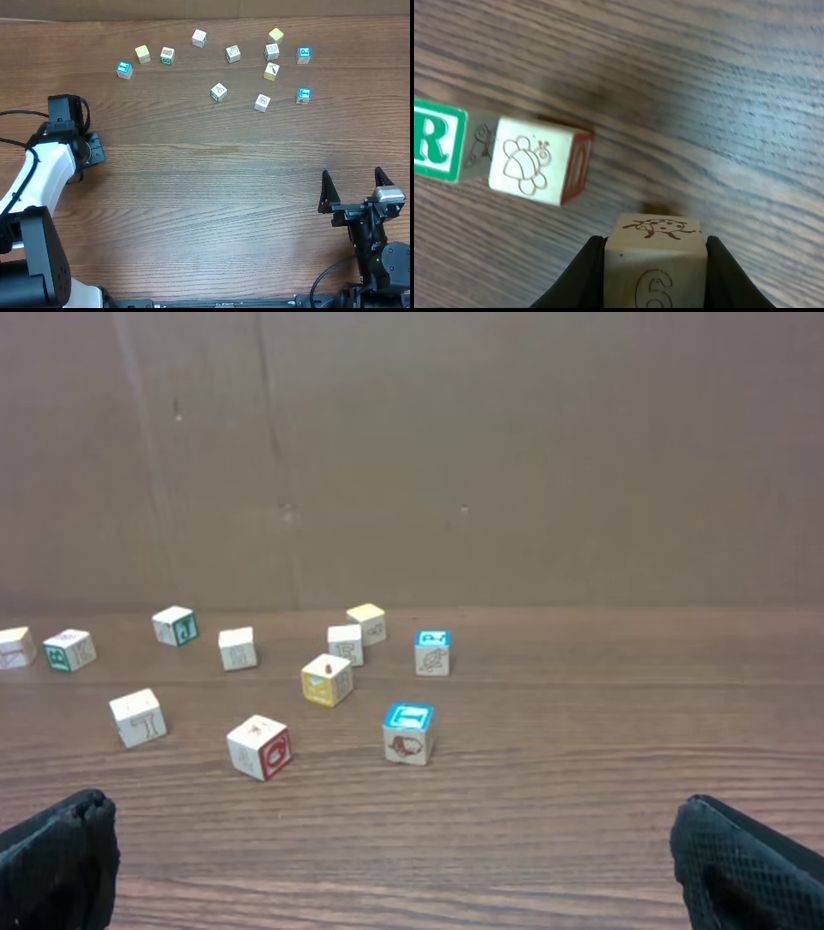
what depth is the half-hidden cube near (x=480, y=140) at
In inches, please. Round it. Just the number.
5

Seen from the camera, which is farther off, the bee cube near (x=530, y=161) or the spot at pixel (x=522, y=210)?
spot at pixel (x=522, y=210)

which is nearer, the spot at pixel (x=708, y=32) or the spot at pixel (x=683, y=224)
spot at pixel (x=683, y=224)

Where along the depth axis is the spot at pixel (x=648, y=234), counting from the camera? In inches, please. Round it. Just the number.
4

